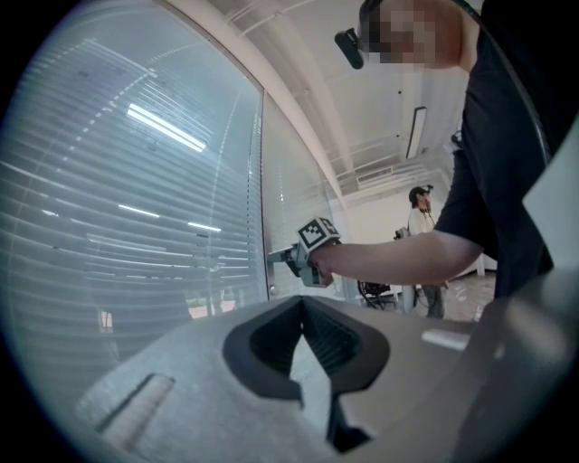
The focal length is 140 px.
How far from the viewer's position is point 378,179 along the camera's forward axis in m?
2.753

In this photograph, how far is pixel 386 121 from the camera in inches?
67.81

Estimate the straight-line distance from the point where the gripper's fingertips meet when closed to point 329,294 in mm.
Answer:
838

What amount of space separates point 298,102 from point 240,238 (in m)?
2.221

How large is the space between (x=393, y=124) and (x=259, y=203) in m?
2.913

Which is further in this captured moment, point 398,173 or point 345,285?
point 398,173

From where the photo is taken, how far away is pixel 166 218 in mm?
212

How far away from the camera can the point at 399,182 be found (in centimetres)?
250.9

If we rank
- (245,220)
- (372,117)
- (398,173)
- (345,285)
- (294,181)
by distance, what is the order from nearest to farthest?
(245,220) < (294,181) < (345,285) < (372,117) < (398,173)

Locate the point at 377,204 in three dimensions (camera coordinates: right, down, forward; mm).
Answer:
(2093, -590, 2986)

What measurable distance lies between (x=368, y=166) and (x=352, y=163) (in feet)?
1.503

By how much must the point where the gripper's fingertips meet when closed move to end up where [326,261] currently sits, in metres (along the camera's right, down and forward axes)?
(0.067, 0.018, 0.176)

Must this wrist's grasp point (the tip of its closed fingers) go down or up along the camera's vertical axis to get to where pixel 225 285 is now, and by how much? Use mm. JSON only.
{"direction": "down", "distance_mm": 81}

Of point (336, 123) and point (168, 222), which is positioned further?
point (336, 123)

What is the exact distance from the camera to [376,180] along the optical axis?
277.9 cm

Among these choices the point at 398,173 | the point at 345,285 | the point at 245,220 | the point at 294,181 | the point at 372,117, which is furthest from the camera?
the point at 398,173

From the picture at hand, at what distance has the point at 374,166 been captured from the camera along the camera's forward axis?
107.95 inches

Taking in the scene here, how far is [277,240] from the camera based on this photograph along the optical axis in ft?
1.664

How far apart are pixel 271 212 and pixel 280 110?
3.160 ft

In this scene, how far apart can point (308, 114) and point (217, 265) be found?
94.54 inches

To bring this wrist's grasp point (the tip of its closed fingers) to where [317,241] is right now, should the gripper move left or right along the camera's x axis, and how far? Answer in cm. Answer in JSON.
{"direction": "right", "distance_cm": 4.6}

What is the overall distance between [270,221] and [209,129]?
373mm

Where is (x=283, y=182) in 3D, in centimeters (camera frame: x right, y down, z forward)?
(-4.0, -23.5, 66.3)

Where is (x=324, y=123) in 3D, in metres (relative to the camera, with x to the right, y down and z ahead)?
(0.534, -1.733, 1.883)

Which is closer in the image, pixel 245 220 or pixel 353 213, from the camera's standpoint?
pixel 245 220

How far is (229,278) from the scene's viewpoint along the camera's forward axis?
0.307 m

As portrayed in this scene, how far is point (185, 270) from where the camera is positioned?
223mm
